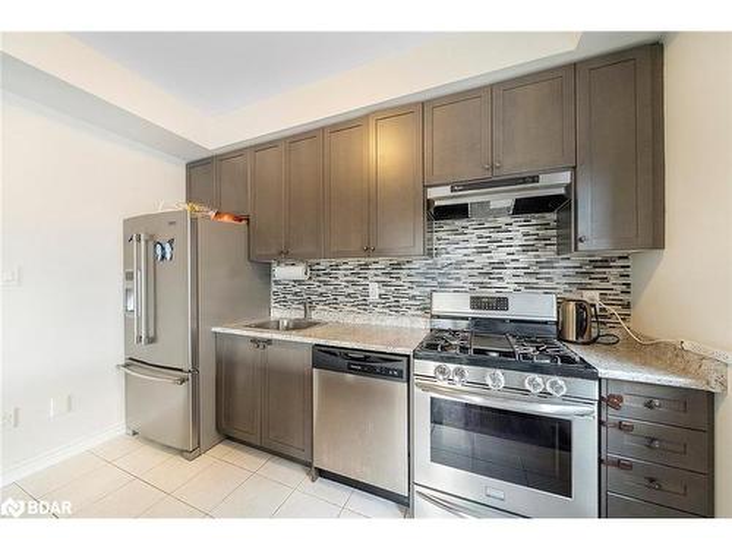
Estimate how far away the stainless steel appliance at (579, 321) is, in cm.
146.6
